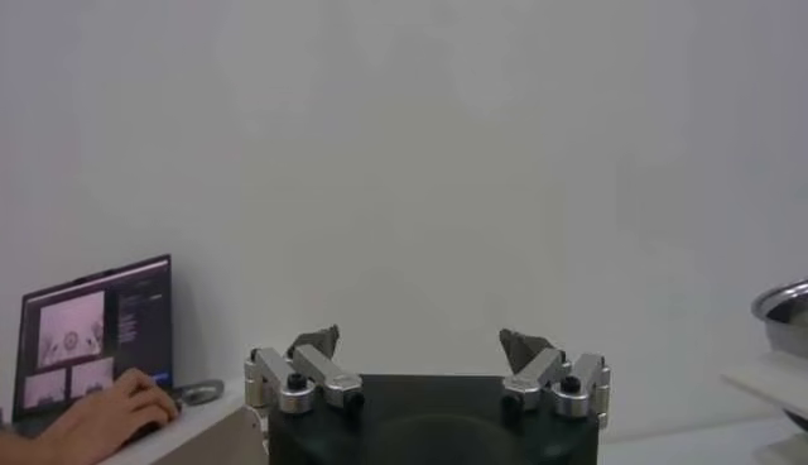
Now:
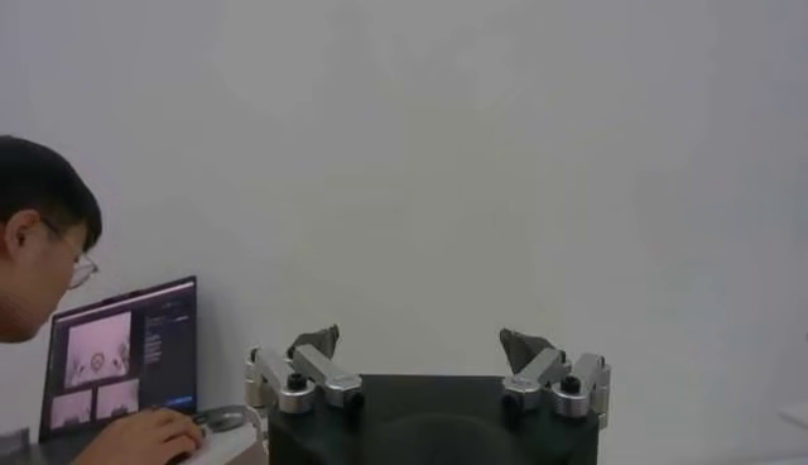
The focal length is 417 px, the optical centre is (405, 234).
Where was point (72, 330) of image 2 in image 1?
[44, 310]
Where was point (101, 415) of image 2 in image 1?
[76, 393]
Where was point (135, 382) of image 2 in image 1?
[110, 360]
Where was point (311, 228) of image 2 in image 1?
[286, 206]
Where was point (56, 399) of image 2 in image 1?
[28, 379]
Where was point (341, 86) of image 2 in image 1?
[315, 63]
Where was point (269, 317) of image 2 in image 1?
[245, 295]
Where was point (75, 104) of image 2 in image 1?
[39, 77]
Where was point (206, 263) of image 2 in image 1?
[180, 241]
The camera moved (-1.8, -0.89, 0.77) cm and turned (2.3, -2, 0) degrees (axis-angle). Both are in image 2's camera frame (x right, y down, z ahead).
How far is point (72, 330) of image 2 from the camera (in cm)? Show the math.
Same point in image 1: (44, 310)
Lens distortion: small
With the camera's turn undone = (44, 310) rotated by (-2.3, 2, 0) degrees = (66, 325)
Disparity in x = 66 - 72 = -6 px, too small to triangulate
Estimated depth ≈ 81.6 cm
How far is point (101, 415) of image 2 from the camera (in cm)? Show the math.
Same point in image 1: (76, 393)
Lens distortion: small
With the camera's turn undone = (76, 393) rotated by (-2.3, 2, 0) degrees = (94, 408)
Disparity in x = 94 - 101 = -7 px, too small to triangulate
Estimated depth ≈ 74.2 cm
